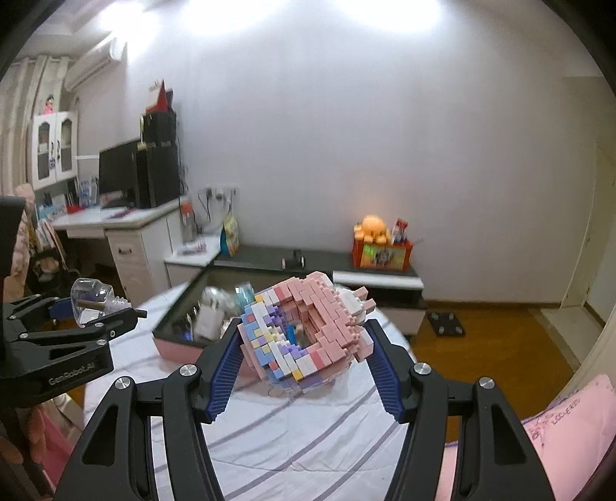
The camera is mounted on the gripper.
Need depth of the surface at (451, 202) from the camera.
1.27 metres
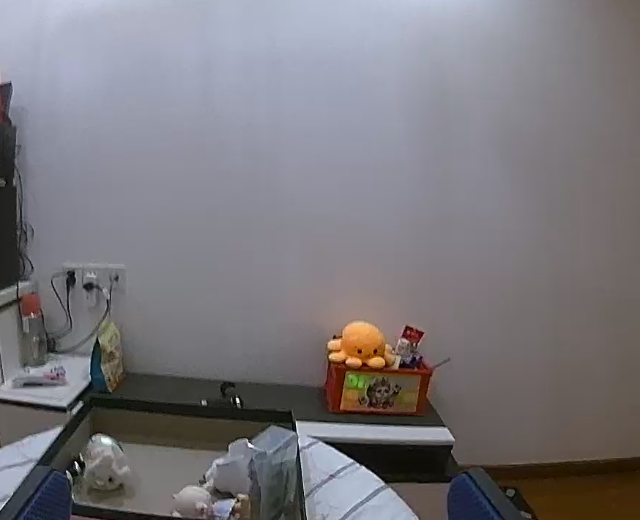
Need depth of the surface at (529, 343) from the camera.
1.63 metres
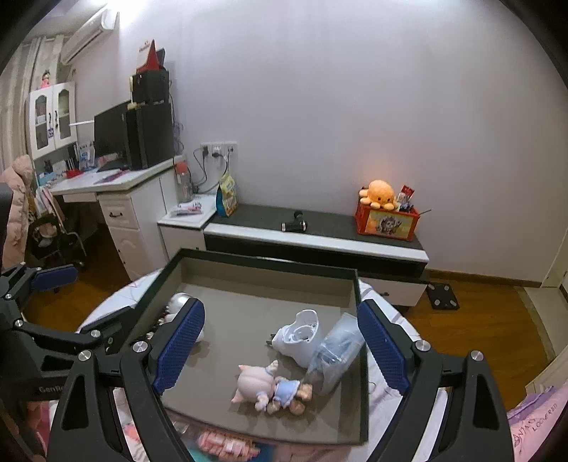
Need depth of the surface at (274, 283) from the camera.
0.33 metres
